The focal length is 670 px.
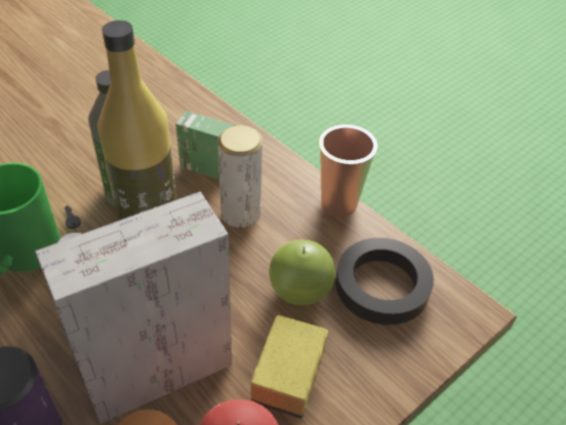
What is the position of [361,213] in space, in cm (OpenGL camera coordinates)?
(10.4, -0.1, -89.5)

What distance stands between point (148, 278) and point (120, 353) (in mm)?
100

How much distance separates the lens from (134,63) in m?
0.657

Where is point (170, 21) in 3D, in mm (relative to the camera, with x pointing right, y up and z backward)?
(-396, 674, -2340)

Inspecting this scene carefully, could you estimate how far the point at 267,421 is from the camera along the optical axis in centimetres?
61.6

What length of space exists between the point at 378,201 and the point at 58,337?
45.83 inches

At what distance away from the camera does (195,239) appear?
56.3 cm

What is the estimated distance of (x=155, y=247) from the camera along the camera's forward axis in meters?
0.555

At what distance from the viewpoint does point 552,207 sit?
1.786 meters

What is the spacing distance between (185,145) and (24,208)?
248 mm

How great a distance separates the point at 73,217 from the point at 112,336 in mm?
325

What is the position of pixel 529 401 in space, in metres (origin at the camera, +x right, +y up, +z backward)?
(0.506, -0.390, -1.404)

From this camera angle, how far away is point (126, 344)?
60.3cm

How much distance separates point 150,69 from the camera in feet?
3.604

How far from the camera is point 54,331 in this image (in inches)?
29.49

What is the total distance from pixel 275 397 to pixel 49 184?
17.91 inches

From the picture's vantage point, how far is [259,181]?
2.700 ft
